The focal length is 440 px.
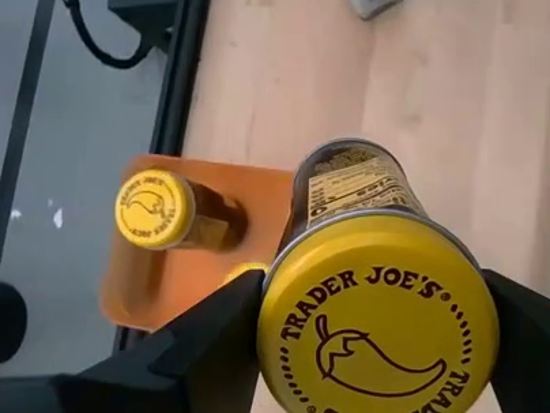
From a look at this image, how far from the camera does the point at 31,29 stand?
164.5 centimetres

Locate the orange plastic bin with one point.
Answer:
(149, 289)

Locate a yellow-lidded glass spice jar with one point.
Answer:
(376, 335)

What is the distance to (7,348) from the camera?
146.8 centimetres

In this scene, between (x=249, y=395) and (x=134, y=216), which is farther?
(x=134, y=216)

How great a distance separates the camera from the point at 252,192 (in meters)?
0.37

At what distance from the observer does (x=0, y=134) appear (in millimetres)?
1632

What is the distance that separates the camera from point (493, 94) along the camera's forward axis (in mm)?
324

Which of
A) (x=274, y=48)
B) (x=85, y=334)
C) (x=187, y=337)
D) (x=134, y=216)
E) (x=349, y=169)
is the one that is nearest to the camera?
(x=187, y=337)

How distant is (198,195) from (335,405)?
0.745ft

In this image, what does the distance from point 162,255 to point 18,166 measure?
56.11 inches

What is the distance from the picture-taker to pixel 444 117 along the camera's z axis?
13.18 inches

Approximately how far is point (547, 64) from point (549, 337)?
1.061ft

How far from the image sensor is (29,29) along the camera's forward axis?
1650 millimetres

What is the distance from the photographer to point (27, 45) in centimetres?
164.3

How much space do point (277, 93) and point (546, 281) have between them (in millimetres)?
261

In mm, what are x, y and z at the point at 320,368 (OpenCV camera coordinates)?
(9, 32, 85)

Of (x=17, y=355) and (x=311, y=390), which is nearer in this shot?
(x=311, y=390)

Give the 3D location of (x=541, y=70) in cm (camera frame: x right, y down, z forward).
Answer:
(20.3, -10.4, 31.5)
